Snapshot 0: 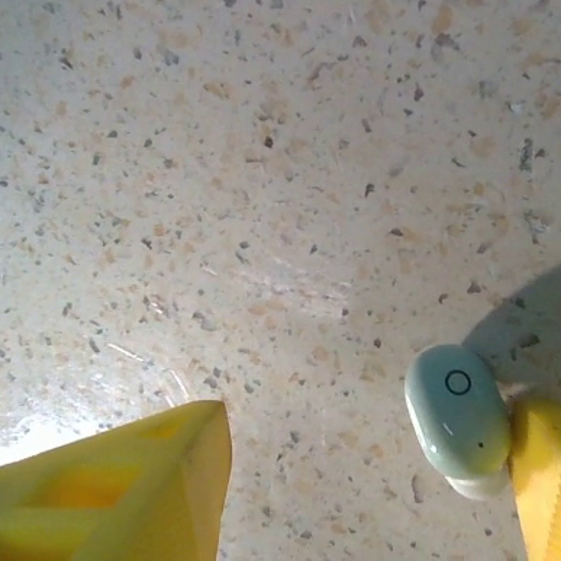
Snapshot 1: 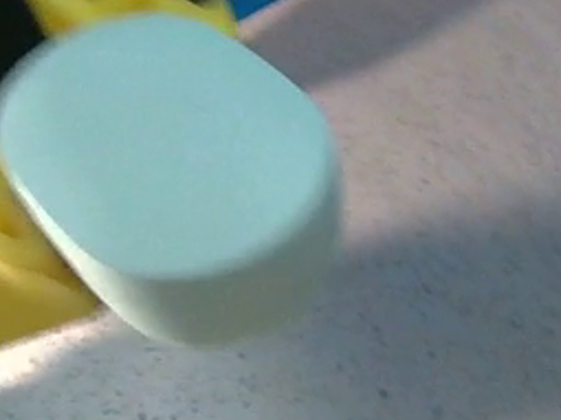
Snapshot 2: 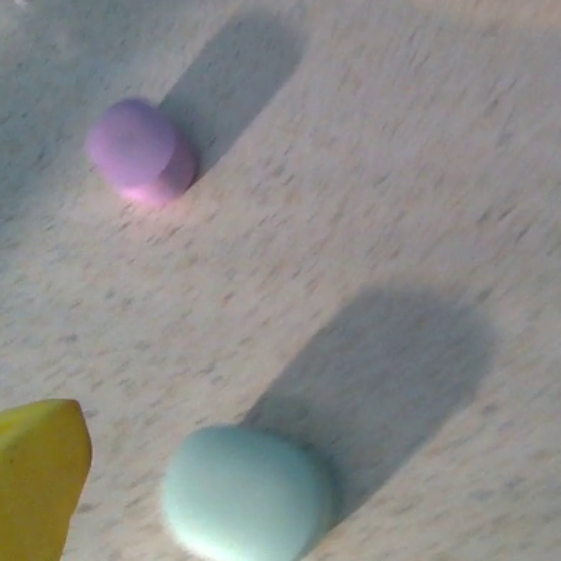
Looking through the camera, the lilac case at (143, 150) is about 262 millimeters away.
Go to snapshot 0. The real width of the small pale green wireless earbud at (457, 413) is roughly 15 millimeters.
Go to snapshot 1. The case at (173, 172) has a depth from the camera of 122 millimeters.
